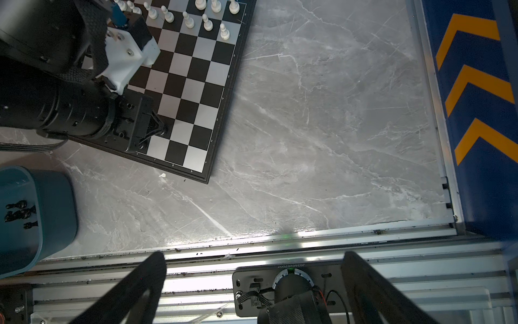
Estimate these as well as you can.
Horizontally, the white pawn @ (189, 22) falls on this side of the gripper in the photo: left
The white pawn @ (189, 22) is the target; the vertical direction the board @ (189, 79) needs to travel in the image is up.
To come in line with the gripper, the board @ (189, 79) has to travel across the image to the right.
